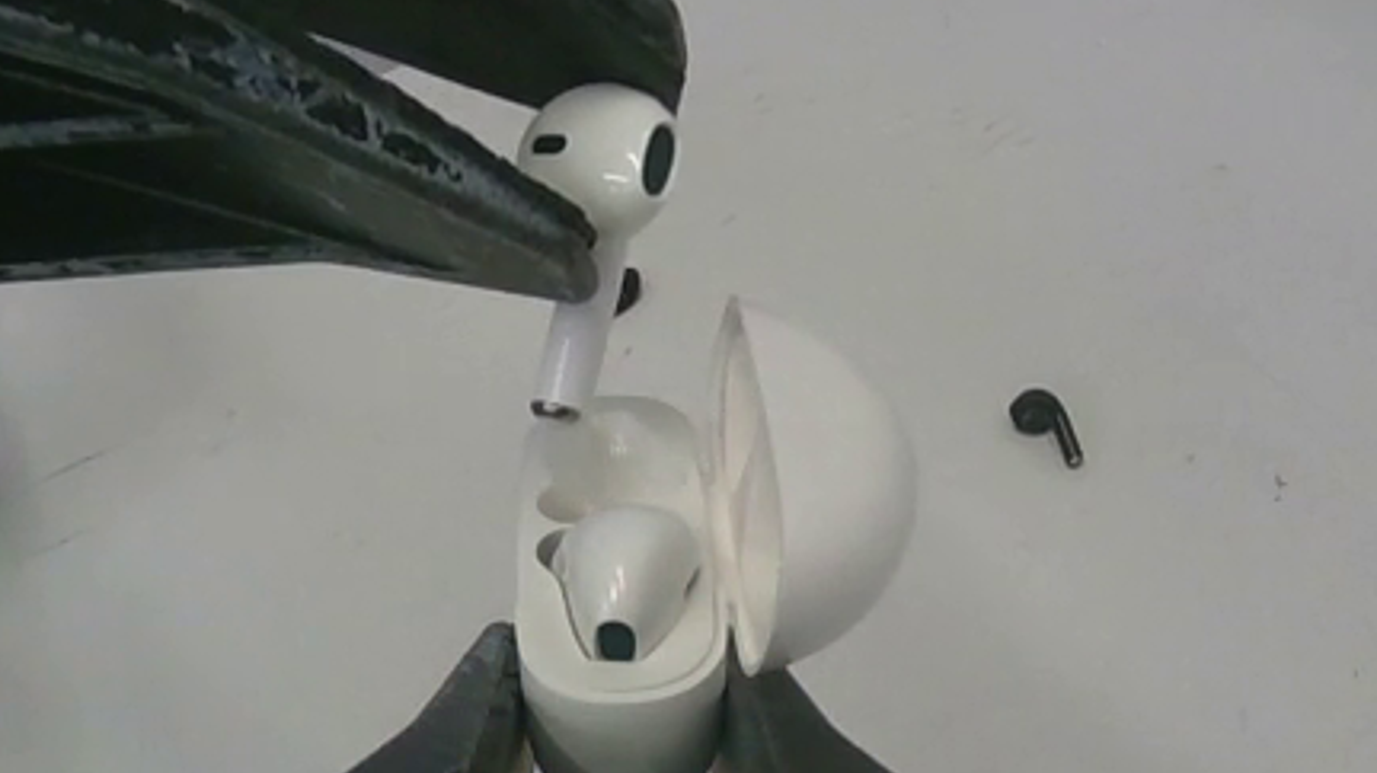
Could you estimate how far the white earbud at 624,563 is from the camera, in centimetres? Answer: 11.7 cm
Estimate the camera's range to the black earbud at 1036,410. Measure in centimetres. Answer: 42.6 cm
Let me check the distance from the white charging case at 797,490 to the black earbud at 1036,410. Measure in centimetres. Answer: 33.8 cm
Teleop here, how wide is the white earbud at 624,563 so I can set the jaws, in centimetres? Answer: 1.3 cm
How wide does the white charging case measure, in centimetres? Answer: 4.4 cm
